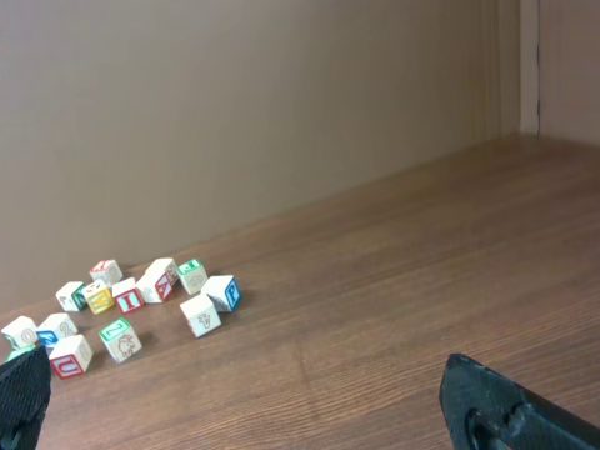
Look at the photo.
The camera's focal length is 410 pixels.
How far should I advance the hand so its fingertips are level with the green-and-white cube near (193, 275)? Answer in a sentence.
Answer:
In the gripper's forward direction, the gap from the tips to the green-and-white cube near (193, 275) measures 36.0 cm.
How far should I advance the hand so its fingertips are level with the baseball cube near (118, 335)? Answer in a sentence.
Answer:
In the gripper's forward direction, the gap from the tips to the baseball cube near (118, 335) measures 26.8 cm.
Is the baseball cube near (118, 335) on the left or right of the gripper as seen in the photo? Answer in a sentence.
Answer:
For alignment with the baseball cube near (118, 335), the direction of travel is left.
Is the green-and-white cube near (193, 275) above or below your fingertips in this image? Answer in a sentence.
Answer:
In the image, the green-and-white cube near (193, 275) is above the fingertips.
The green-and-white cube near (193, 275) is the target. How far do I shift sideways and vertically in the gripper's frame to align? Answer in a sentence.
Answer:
To center the green-and-white cube near (193, 275) on the tool axis, the gripper moves 6.8 cm left and 19.6 cm down.
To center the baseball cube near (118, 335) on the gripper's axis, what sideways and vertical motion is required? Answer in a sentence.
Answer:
The sideways and vertical offset from the gripper's axis to the baseball cube near (118, 335) is 13.7 cm left and 21.4 cm down.
